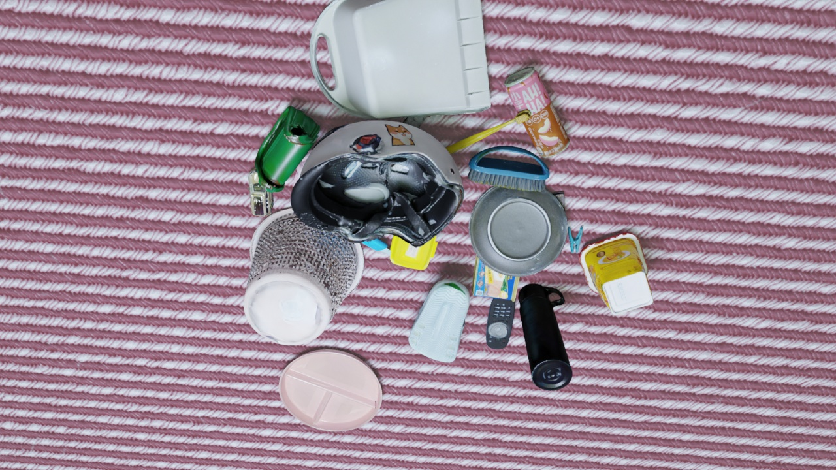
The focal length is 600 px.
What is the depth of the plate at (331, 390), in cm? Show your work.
Edges: (279, 390), (381, 390)
Real span across the view ≈ 22.7 cm
Span in pixels = 381 - 279 = 102 px
Distance = focal length * real span / span in pixels = 600 * 22.7 / 102 = 133.5 cm
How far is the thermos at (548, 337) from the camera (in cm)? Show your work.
Edges: (539, 284), (550, 390)
Real span across the view ≈ 19.5 cm
Span in pixels = sqrt((550 - 539)^2 + (390 - 284)^2) = 107 px
Distance = focal length * real span / span in pixels = 600 * 19.5 / 107 = 109.3 cm
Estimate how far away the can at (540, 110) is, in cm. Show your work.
Edges: (516, 70), (558, 153)
Real span across the view ≈ 15.5 cm
Span in pixels = sqrt((558 - 516)^2 + (153 - 70)^2) = 93 px
Distance = focal length * real span / span in pixels = 600 * 15.5 / 93 = 100.0 cm
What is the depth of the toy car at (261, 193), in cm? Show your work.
Edges: (255, 170), (259, 216)
Real span across the view ≈ 8.6 cm
Span in pixels = sqrt((259 - 255)^2 + (216 - 170)^2) = 46 px
Distance = focal length * real span / span in pixels = 600 * 8.6 / 46 = 112.2 cm
